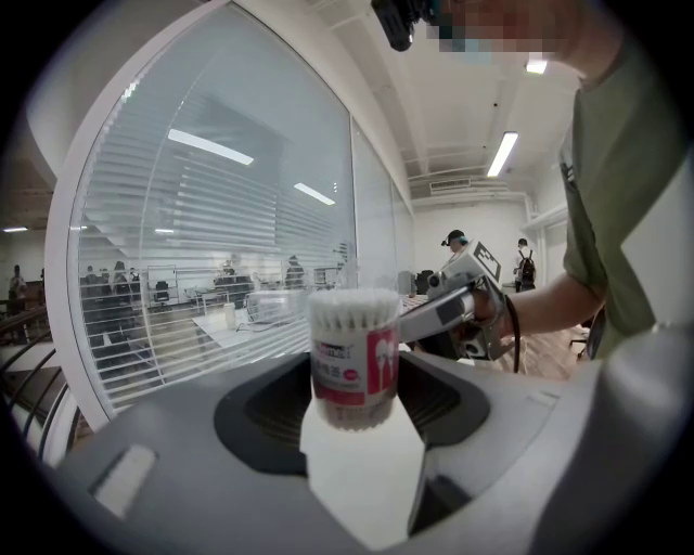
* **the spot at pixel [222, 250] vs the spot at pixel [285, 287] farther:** The spot at pixel [285, 287].
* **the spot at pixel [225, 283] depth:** 35 cm.
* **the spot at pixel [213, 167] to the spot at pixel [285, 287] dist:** 41 cm.
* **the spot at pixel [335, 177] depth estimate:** 78 cm.
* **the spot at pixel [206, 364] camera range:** 29 cm.
